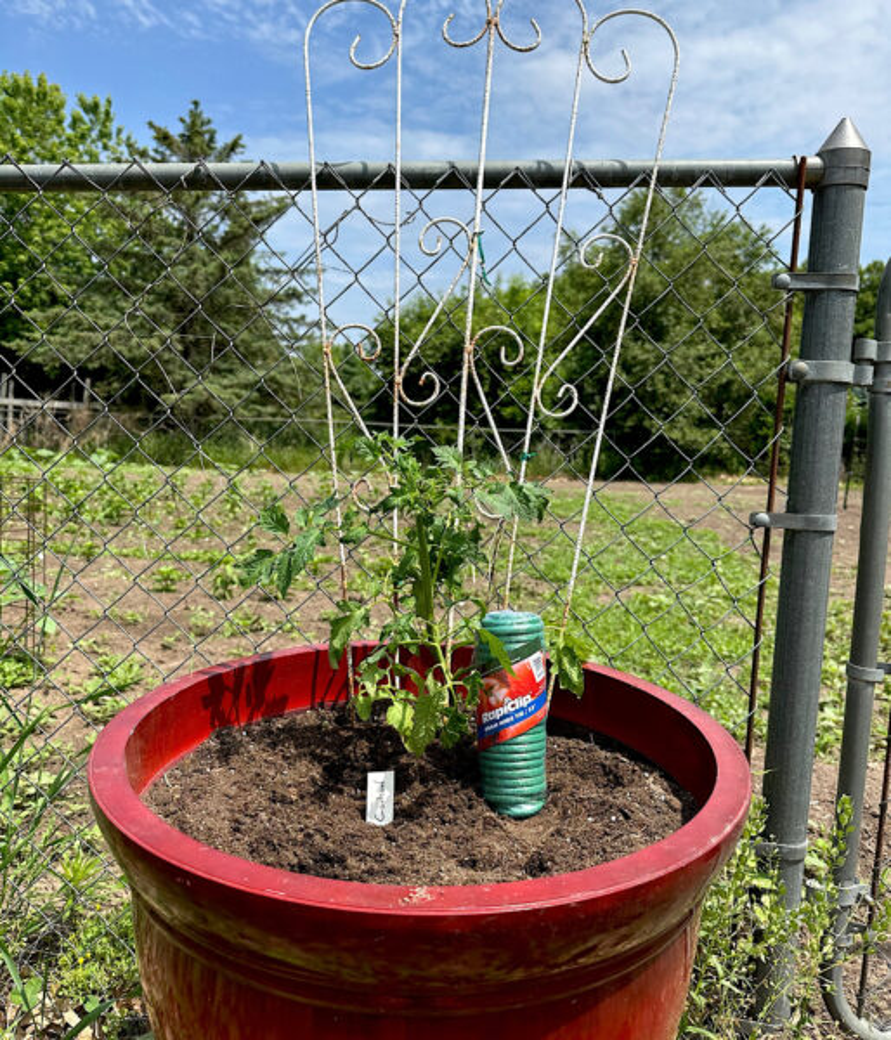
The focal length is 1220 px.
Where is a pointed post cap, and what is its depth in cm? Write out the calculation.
Position in the image: (845, 156)
Edge pixels: (845, 117), (845, 182)
Span in the image = 182 − 117 = 65 px
True span ≈ 7.2 cm
Distance = focal length × true span ÷ span in the image = 1220 × 7.2 ÷ 65 = 135.1 cm
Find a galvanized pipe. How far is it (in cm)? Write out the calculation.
Position in the image: (808, 536)
Edge pixels: (773, 1028), (843, 120)
Span in the image = √((843 − 773)² + (1028 − 120)²) = 911 px
True span ≈ 102.6 cm
Distance = focal length × true span ÷ span in the image = 1220 × 102.6 ÷ 911 = 137.4 cm
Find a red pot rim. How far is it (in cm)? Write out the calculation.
Position in the image: (420, 900)
Edge pixels: (97, 806), (732, 832)
Span in the image = √((732 − 97)² + (832 − 806)²) = 636 px
True span ≈ 50.1 cm
Distance = focal length × true span ÷ span in the image = 1220 × 50.1 ÷ 636 = 96.1 cm
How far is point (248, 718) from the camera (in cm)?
133.3
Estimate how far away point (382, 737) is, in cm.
131.6
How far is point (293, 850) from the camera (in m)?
1.11
